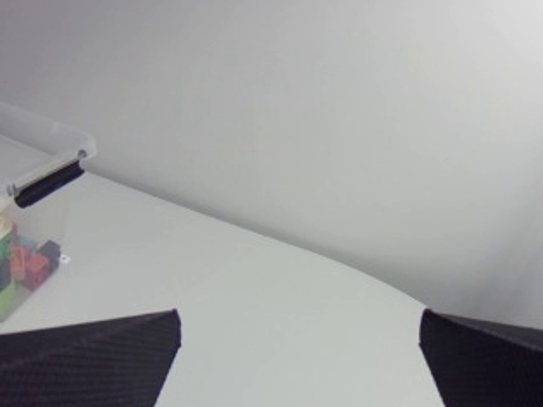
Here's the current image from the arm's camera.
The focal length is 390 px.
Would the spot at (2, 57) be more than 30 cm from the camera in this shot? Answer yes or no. yes
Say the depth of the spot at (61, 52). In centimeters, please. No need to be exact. Around 65 cm.
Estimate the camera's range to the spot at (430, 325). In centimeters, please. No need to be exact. I'd say 10 cm.
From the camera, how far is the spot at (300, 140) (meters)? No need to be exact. About 0.67 m from the camera.
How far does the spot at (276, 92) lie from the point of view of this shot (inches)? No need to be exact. Close to 25 in.
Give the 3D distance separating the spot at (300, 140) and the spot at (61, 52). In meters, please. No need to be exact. It comes to 0.50 m.
